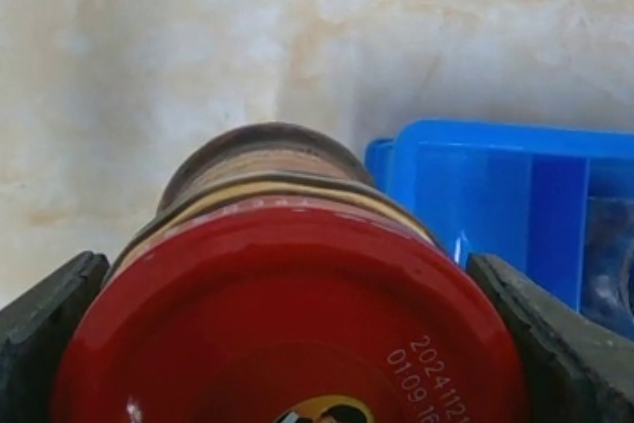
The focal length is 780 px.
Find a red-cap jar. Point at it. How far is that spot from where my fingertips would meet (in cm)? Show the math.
Where the fingertips would meet: at (288, 269), depth ≈ 14.9 cm
Red-cap jar: at (289, 411), depth ≈ 10.1 cm
Ahead = object depth - fingertip depth = 10.1 - 14.9 = -4.8 cm
Right of the fingertips ≈ 0.0 cm
Down from the fingertips ≈ 1.2 cm
Total distance = sqrt(ahead^2 + right^2 + down^2) = sqrt((-4.8)^2 + 0.0^2 + 1.2^2) = 4.9 cm
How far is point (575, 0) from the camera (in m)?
0.399
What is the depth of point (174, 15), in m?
0.379
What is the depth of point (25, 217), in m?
0.372
